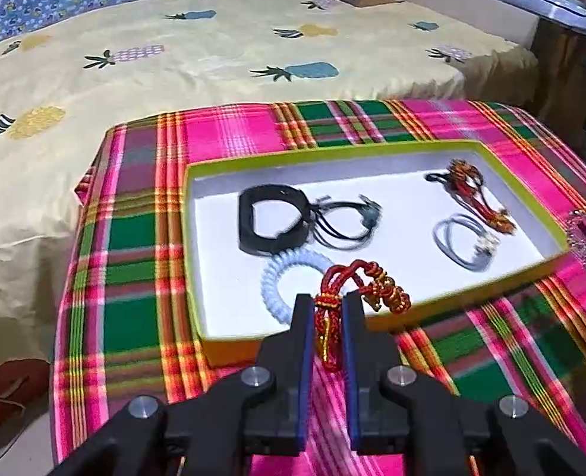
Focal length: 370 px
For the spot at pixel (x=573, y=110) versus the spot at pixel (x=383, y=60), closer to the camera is the spot at pixel (x=383, y=60).
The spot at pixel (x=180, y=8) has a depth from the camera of 1.011 metres.
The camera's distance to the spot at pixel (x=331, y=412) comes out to 0.181 metres.
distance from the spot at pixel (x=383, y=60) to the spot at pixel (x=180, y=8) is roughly 0.743 metres
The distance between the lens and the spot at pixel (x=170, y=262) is 0.243 metres.
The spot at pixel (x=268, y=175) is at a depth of 0.293 metres.
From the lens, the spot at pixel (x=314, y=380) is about 0.193 metres away.
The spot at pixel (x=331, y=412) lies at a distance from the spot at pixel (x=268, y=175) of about 0.187 metres.
